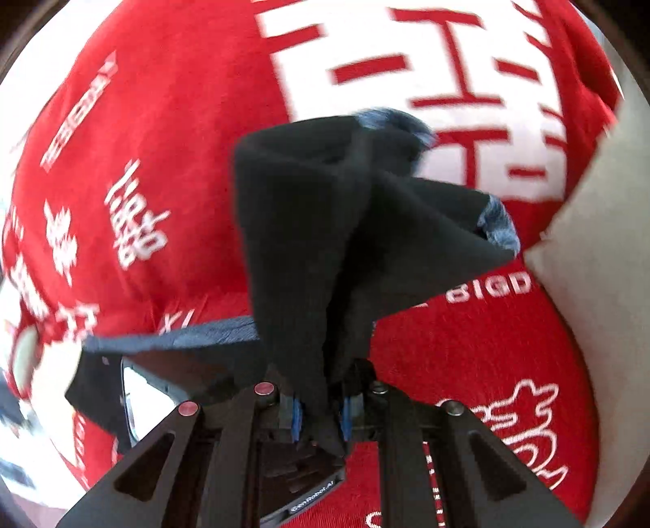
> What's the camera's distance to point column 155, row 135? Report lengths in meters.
0.222 m
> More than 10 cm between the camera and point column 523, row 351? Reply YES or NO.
YES
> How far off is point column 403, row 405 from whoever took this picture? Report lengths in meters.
0.069 m
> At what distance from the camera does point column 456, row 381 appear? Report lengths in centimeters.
19.7 cm
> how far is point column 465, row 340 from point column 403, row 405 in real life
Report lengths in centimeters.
19.5 cm
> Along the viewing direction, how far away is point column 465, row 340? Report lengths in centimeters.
21.8 cm
